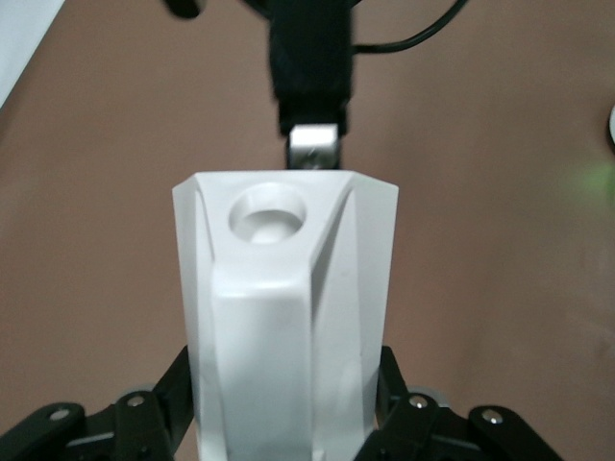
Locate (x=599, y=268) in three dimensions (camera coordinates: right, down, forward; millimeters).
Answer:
(462, 54, 591)

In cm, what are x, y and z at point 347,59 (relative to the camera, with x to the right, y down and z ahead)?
(2.1, -9.8, 20.6)

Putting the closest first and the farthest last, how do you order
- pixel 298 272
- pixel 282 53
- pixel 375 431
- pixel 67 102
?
pixel 375 431 < pixel 298 272 < pixel 282 53 < pixel 67 102

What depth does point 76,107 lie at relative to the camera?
597mm

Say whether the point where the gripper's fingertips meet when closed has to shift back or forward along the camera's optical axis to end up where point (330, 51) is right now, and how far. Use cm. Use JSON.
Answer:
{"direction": "forward", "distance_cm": 4.0}

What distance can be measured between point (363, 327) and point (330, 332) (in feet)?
0.05

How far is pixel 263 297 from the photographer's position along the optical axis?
107 mm

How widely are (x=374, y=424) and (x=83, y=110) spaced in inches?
25.76

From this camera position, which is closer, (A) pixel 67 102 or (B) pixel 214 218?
(B) pixel 214 218

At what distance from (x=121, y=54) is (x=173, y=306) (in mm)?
425

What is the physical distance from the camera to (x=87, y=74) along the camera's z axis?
60.4 cm

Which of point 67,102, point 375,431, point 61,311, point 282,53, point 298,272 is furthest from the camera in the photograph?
point 67,102

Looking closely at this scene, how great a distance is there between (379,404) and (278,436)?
3.9 cm

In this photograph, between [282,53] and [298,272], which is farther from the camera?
[282,53]

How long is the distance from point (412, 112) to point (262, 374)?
0.59 meters

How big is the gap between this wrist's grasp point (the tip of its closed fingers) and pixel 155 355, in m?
0.46

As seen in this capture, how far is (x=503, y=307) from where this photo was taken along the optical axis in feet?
1.89

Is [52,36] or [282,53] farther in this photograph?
[52,36]

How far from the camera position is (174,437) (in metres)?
0.12

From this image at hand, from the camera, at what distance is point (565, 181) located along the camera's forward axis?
0.61 metres

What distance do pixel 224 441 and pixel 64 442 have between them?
0.05 metres

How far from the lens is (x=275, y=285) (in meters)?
0.11

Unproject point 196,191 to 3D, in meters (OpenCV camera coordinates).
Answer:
(-0.043, -0.016, 0.140)

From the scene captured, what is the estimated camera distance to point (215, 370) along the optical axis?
0.12 m

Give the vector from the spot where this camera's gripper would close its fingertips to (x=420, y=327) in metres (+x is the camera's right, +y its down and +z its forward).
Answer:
(0.179, 0.079, 0.405)

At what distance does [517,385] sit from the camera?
56.3cm

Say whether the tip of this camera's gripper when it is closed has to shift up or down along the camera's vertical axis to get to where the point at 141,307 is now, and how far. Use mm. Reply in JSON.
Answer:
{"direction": "down", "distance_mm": 48}
